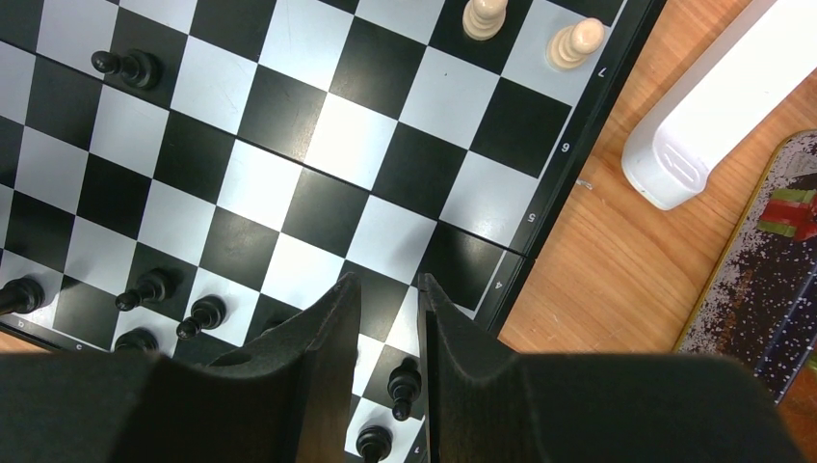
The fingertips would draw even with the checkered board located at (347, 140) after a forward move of 6.0 cm.
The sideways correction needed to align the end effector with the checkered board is 1.8 cm left.
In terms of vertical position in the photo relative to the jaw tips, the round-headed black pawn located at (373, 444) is further down.
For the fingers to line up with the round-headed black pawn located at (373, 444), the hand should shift 0.9 cm left.
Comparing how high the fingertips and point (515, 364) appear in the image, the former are higher.
